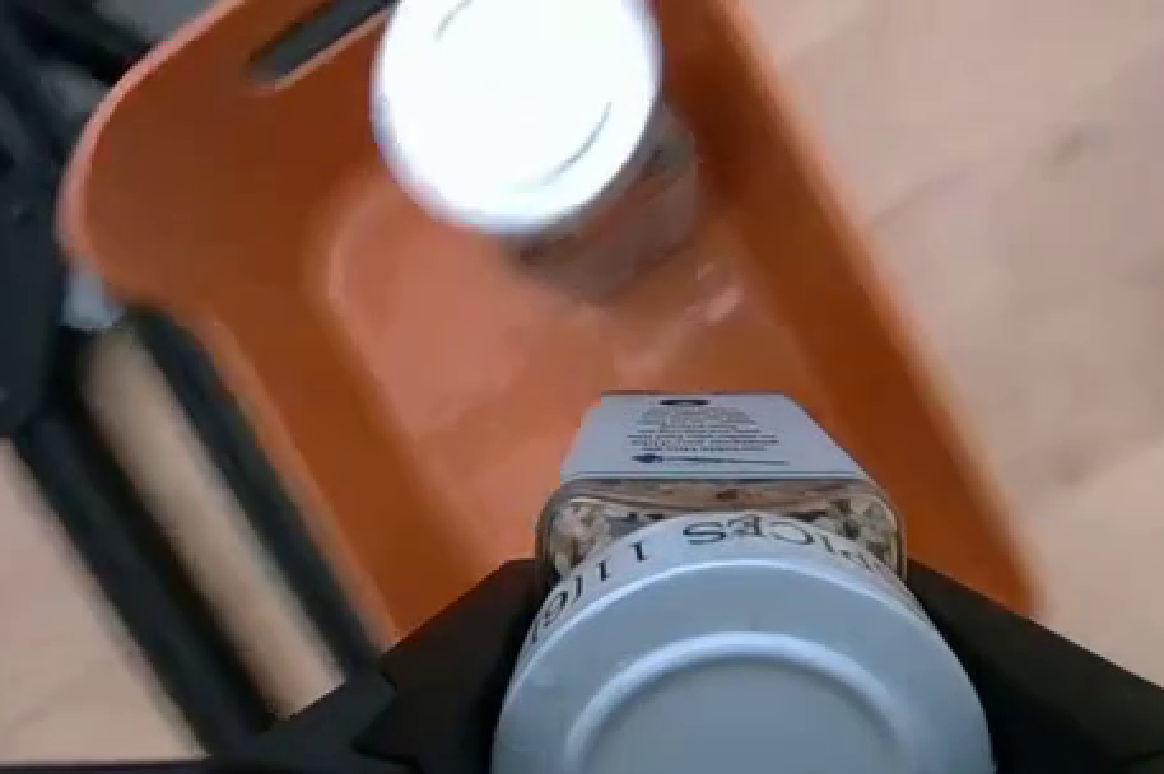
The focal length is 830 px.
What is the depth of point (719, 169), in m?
0.222
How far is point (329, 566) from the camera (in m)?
0.242
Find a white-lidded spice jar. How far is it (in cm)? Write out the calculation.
Position in the image: (737, 739)
Edges: (518, 655), (953, 655)
Size in the image = 953 - 518 = 435 px
Real size ≈ 3.6 cm
Distance from the camera = focal length · real size / size in the image = 830 · 3.6 / 435 = 6.9 cm
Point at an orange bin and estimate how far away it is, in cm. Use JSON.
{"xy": [357, 291], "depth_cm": 24.5}
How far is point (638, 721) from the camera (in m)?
0.067
